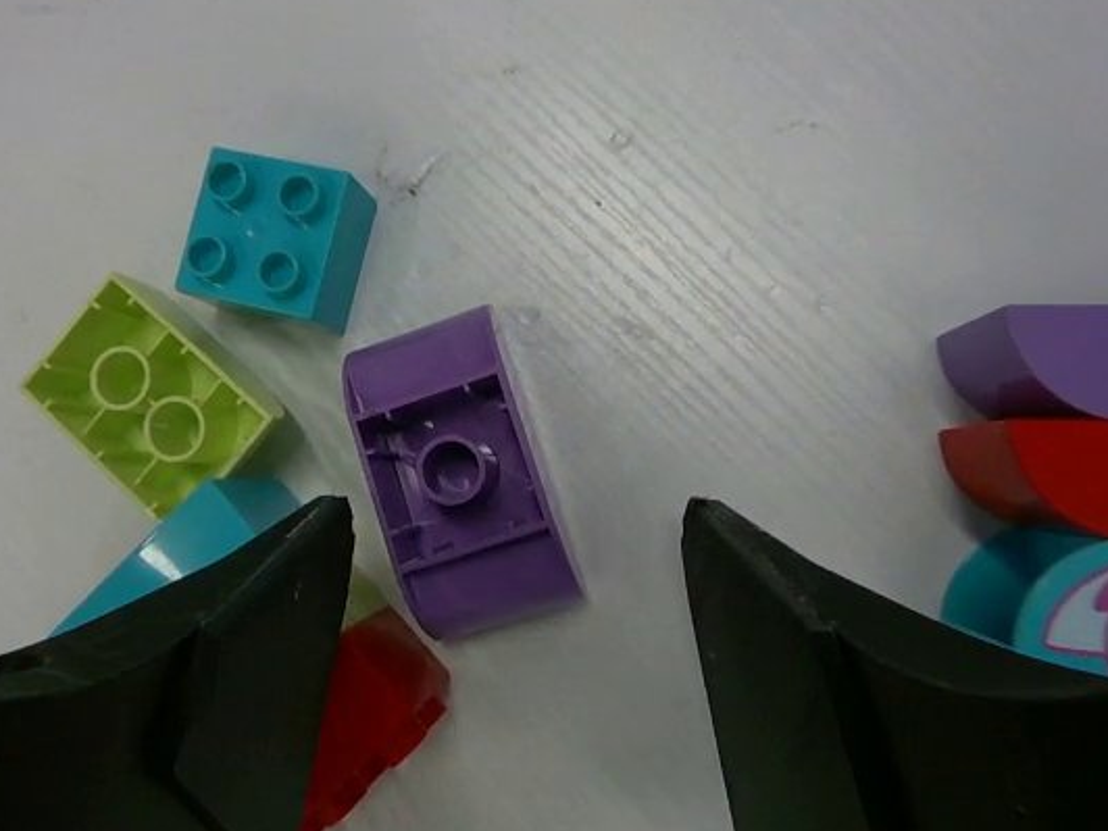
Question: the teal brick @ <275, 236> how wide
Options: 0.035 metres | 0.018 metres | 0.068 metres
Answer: 0.035 metres

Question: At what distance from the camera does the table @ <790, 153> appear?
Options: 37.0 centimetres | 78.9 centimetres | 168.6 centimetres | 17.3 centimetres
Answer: 17.3 centimetres

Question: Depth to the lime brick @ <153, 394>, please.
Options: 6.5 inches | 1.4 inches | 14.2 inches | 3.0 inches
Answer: 6.5 inches

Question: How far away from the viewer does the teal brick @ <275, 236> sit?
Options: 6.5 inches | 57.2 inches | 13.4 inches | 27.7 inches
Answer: 6.5 inches

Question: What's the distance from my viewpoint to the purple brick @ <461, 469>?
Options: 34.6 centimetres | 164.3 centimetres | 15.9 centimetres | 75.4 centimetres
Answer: 15.9 centimetres

